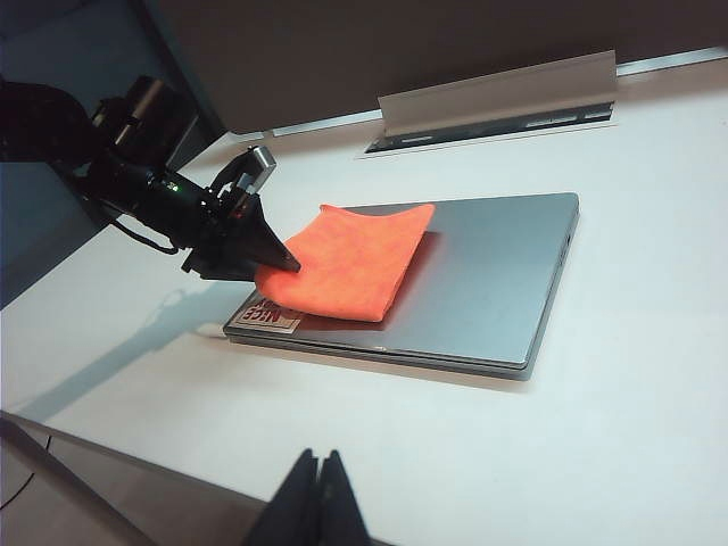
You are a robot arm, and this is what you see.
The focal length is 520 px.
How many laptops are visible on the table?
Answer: There is one laptop on the table.
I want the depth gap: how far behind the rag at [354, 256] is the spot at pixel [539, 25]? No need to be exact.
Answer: 19 cm
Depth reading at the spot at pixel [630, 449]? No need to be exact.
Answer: 32 cm
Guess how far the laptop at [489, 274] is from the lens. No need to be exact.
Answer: 47 cm
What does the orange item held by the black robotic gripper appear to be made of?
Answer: Soft fabric
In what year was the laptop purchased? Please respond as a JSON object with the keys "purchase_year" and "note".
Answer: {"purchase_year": null, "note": "The year of purchase cannot be determined from the photo."}
